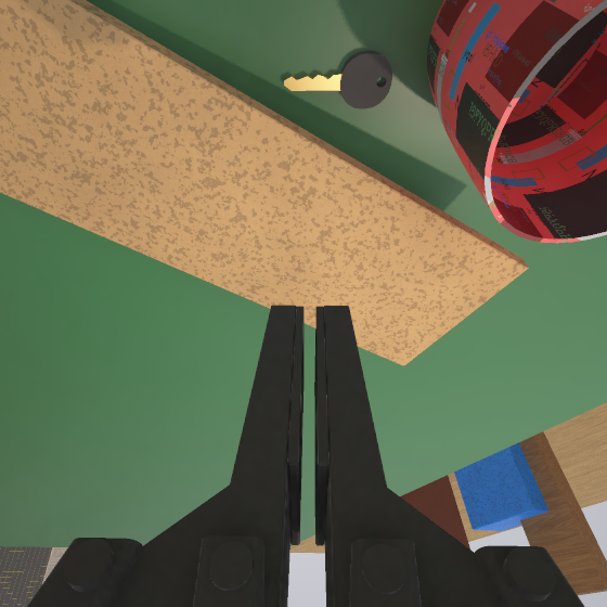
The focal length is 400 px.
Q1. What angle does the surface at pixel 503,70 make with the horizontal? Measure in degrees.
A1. around 90 degrees

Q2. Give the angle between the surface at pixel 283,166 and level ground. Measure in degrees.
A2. around 10 degrees

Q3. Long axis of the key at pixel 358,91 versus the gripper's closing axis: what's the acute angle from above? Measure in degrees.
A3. around 10 degrees

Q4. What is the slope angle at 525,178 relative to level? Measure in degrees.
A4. around 87 degrees

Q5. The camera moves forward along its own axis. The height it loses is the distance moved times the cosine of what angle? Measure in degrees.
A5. around 49 degrees

